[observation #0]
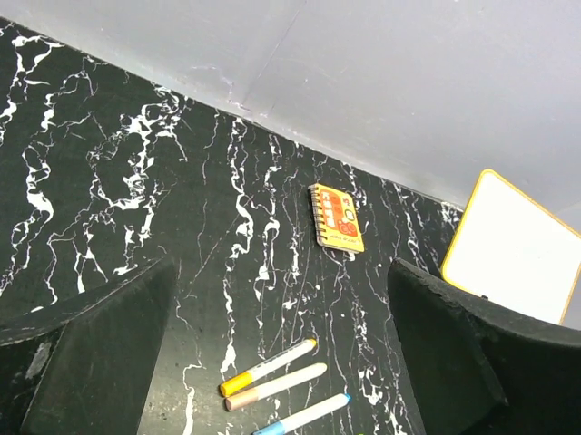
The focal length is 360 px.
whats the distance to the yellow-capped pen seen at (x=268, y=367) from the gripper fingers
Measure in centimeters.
The fingertips are 25.8cm from the yellow-capped pen seen at (x=268, y=367).
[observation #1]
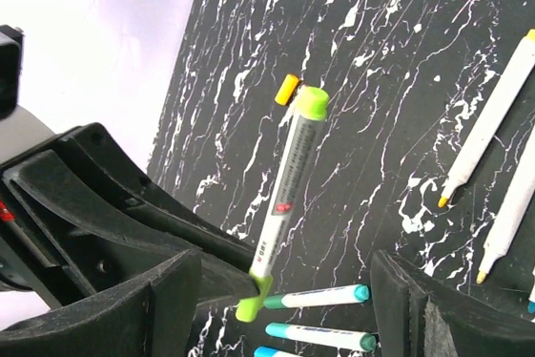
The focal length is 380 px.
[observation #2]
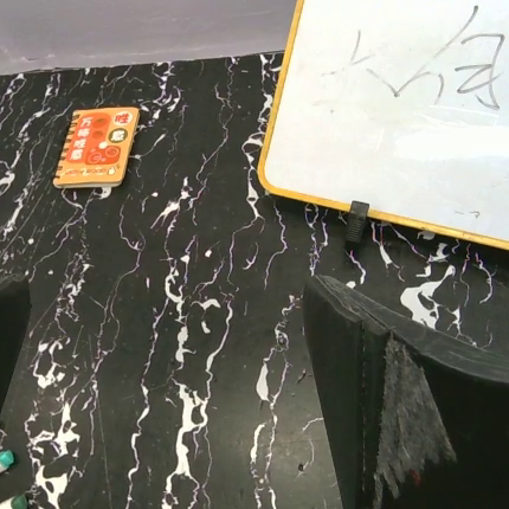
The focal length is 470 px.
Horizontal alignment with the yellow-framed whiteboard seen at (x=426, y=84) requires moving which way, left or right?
I'm going with right.
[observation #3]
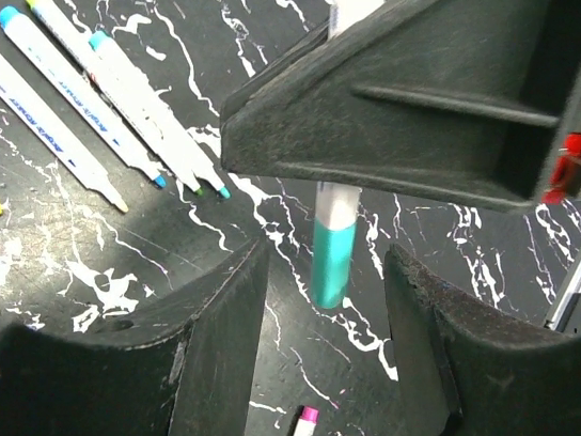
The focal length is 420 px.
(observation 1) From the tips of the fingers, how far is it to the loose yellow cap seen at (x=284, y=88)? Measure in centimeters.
Looks like 27.3cm.
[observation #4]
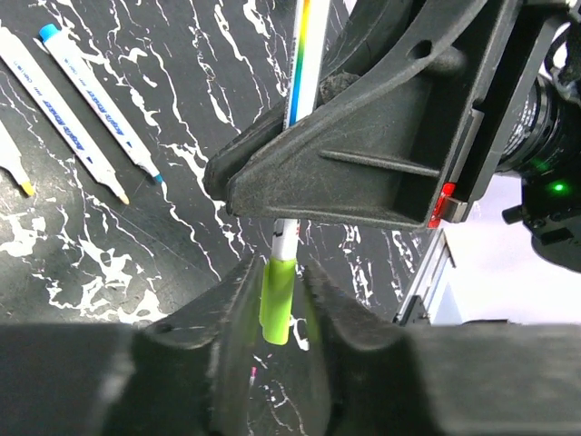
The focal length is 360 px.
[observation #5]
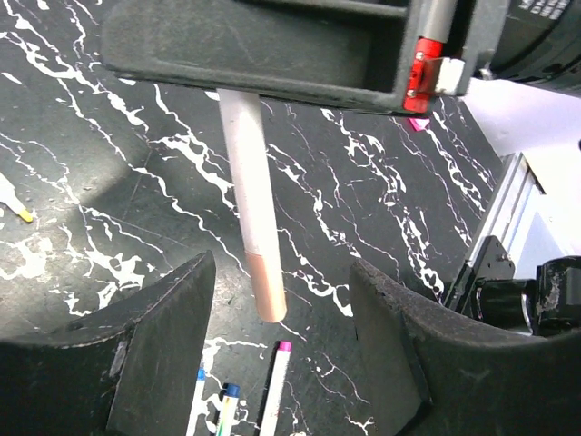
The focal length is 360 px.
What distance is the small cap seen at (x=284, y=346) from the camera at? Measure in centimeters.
I'd estimate 28.2cm.
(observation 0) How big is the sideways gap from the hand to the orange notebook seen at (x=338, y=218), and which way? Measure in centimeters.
Looks like 8.1cm to the right.
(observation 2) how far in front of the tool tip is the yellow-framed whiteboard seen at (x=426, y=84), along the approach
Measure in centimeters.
Approximately 21.4cm.
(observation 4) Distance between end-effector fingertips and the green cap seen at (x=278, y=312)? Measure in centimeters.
1.9cm away.
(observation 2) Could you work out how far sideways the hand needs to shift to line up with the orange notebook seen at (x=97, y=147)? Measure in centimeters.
Probably 8.6cm to the left.
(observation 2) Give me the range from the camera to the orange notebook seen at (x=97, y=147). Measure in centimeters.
Somewhere near 50.2cm.
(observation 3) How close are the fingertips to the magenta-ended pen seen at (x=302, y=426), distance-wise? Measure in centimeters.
About 15.3cm straight-line.
